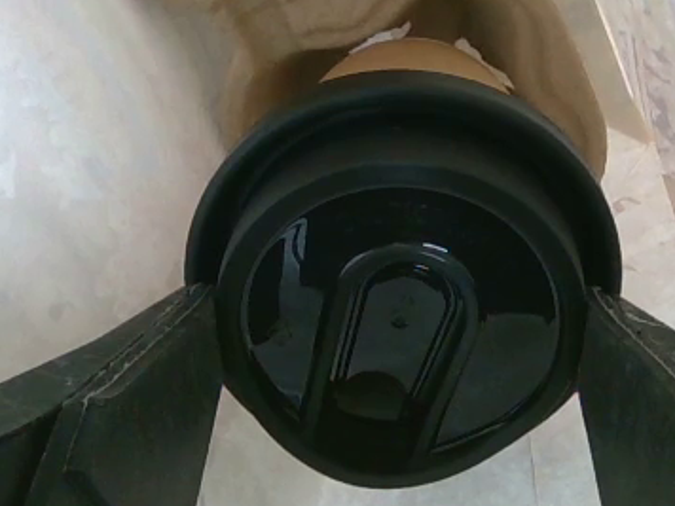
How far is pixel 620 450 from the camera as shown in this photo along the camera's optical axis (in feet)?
0.376

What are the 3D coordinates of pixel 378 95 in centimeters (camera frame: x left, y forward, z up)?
(-0.8, 13.4, 2.9)

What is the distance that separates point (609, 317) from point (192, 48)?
173mm

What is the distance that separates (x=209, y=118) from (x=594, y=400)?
167mm

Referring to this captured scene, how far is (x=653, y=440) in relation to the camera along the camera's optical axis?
10.0 centimetres

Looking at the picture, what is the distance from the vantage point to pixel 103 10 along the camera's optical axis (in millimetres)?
230

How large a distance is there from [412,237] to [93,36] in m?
0.145

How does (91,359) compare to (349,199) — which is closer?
(91,359)

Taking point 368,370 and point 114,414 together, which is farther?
point 368,370

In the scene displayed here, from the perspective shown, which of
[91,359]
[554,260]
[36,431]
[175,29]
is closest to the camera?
[36,431]

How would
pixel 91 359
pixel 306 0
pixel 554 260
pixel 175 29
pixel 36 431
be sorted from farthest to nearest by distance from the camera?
pixel 175 29, pixel 306 0, pixel 554 260, pixel 91 359, pixel 36 431

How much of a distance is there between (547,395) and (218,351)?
0.207 ft

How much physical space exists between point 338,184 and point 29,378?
55 mm

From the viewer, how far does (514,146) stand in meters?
0.136

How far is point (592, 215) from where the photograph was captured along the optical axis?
13.9cm

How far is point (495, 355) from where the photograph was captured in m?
0.142

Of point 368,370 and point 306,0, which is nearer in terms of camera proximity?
point 368,370

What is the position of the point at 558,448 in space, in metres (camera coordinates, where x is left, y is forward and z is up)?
(-0.111, 0.376, -0.098)

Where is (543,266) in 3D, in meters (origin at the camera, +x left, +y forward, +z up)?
(-0.037, 0.131, -0.002)

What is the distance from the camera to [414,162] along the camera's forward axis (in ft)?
0.407

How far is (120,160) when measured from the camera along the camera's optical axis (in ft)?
0.790

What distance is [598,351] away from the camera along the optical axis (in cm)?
12.7
